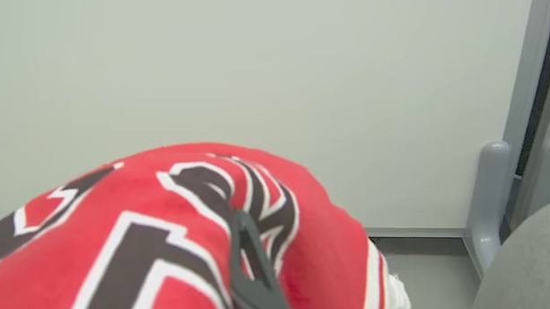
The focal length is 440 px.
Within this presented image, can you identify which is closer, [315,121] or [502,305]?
[502,305]

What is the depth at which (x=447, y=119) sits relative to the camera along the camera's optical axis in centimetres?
66.1

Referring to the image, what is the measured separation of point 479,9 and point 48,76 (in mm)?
617

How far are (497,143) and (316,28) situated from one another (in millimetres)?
311

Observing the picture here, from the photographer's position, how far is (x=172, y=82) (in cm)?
66.2

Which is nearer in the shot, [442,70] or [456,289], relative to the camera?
[442,70]

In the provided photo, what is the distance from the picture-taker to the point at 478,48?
1.994ft

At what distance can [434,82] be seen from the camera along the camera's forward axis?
0.633 meters

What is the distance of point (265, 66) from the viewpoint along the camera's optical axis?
0.639 meters

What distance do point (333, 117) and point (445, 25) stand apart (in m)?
0.182

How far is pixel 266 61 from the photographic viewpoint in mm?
636

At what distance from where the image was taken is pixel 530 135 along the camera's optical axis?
667 mm

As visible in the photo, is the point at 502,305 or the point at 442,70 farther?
the point at 442,70

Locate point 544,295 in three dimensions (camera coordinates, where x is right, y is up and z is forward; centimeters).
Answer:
(20.5, -10.9, 34.8)

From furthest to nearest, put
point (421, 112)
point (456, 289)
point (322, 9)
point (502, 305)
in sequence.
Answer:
point (456, 289) → point (421, 112) → point (322, 9) → point (502, 305)

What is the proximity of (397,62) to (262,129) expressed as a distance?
0.210 meters

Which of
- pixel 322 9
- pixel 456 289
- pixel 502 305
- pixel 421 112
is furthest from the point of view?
pixel 456 289

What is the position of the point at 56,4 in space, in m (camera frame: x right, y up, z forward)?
(-0.314, 0.216, 0.614)

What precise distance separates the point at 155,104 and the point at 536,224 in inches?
20.45

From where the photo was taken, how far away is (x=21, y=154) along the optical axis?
29.70 inches

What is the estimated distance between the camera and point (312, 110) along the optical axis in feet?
2.191

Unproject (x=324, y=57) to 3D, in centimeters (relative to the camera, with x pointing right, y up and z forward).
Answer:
(6.5, 13.0, 62.6)

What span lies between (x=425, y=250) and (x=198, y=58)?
0.529m
